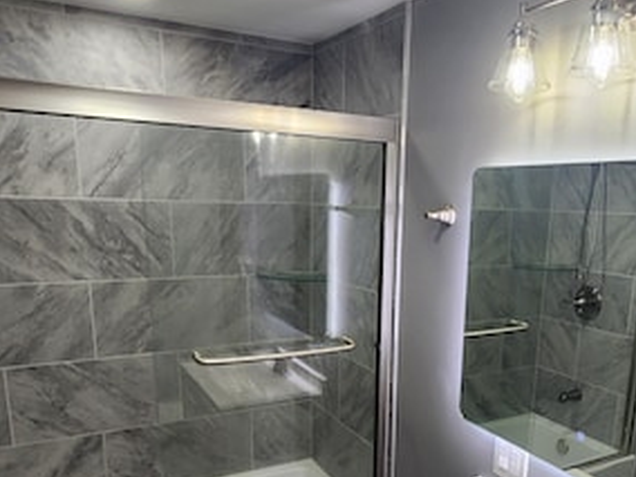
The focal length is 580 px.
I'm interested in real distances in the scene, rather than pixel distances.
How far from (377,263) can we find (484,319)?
574mm

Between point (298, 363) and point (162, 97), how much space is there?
113cm

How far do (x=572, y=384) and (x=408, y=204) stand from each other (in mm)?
865

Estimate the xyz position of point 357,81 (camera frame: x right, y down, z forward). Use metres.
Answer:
(0.18, -0.58, 2.43)

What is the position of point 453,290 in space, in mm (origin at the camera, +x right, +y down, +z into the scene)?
(438, 175, 1804)

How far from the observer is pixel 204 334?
2276 millimetres

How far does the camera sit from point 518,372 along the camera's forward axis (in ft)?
5.20

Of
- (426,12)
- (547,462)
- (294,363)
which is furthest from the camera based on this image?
(294,363)

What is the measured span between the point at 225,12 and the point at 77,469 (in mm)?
1950

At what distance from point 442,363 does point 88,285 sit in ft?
4.94

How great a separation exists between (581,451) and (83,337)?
200cm

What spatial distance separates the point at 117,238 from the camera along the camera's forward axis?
100 inches

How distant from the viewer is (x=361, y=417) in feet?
7.42

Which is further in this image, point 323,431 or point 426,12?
point 323,431

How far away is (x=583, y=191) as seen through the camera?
1391mm

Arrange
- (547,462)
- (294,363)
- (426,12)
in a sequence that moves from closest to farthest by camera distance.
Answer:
(547,462) < (426,12) < (294,363)

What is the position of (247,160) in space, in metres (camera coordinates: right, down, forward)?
(-0.25, -0.27, 2.39)

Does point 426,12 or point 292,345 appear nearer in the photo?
point 426,12

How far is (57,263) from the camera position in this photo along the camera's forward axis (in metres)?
2.48

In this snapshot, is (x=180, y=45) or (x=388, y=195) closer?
(x=388, y=195)

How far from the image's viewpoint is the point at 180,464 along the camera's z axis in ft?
7.35

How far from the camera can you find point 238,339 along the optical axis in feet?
7.65

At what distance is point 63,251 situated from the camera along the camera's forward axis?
249 cm
